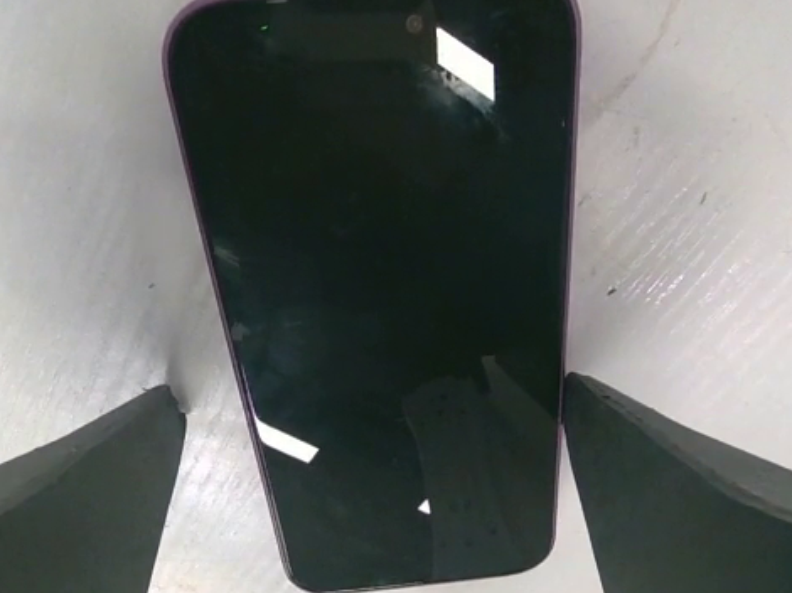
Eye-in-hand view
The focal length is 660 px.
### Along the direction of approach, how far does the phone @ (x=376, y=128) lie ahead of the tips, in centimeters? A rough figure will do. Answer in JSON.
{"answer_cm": 2}

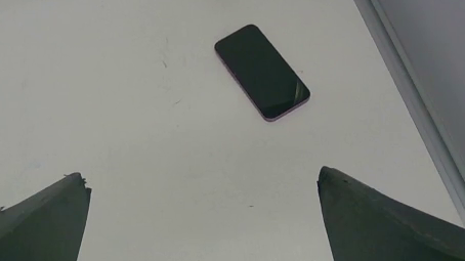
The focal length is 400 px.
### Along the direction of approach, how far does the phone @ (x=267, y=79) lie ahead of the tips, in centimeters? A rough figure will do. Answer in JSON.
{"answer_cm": 31}

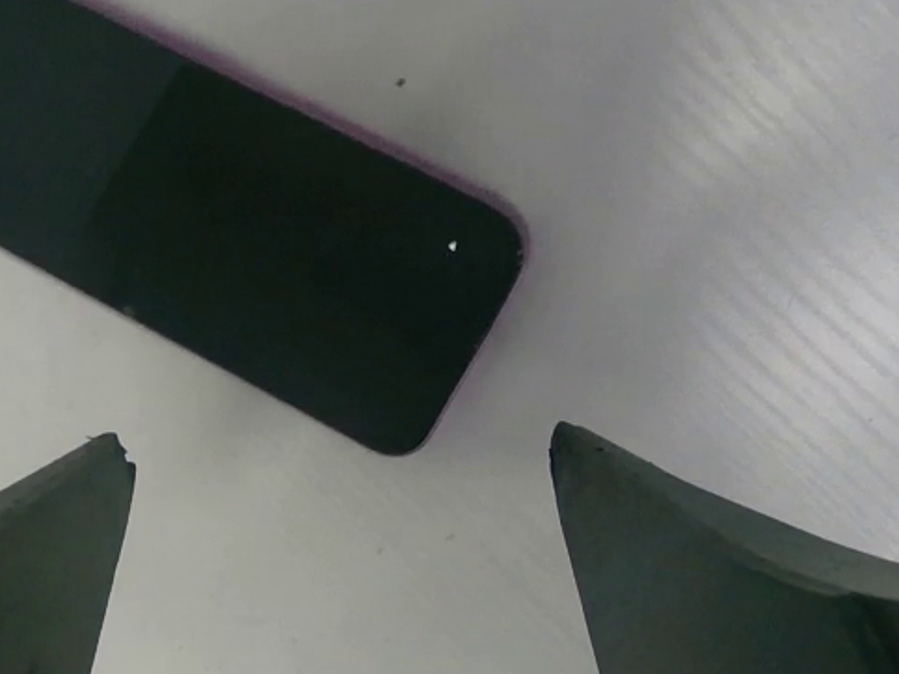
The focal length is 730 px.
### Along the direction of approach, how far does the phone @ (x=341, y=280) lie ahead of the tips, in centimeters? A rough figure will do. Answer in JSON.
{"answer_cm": 4}

